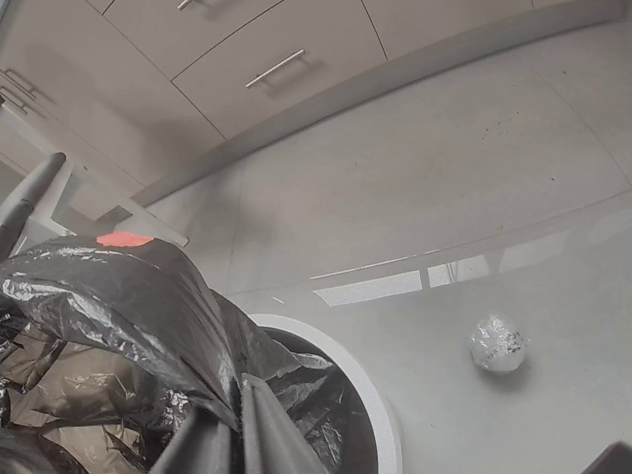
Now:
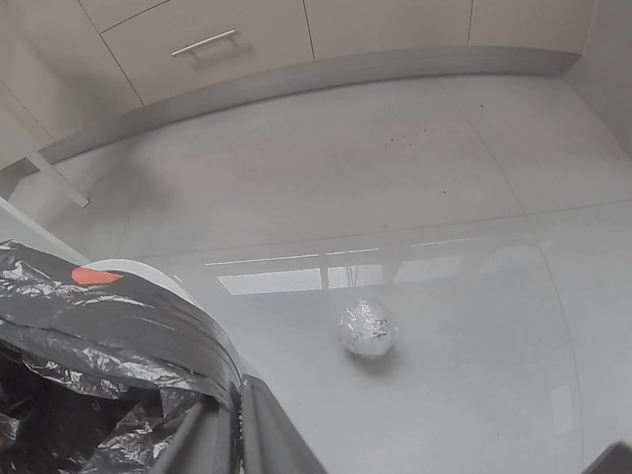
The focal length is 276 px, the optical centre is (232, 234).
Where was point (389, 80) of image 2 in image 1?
[465, 63]
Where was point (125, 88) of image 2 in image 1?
[205, 127]
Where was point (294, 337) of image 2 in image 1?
[423, 359]
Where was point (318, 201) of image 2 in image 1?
[426, 210]
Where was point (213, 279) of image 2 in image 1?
[330, 307]
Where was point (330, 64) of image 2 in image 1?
[403, 61]
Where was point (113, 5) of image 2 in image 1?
[178, 51]
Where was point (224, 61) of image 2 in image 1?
[298, 81]
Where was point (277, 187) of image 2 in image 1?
[381, 201]
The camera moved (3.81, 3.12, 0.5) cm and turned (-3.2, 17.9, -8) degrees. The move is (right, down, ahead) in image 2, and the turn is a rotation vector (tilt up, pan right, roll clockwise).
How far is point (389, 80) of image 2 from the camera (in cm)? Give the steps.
In image 1: (465, 63)
Lens distortion: too large to triangulate
Estimated depth ≈ 60.8 cm
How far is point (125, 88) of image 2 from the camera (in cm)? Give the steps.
In image 1: (205, 127)
Lens distortion: too large to triangulate
Estimated depth ≈ 65.1 cm
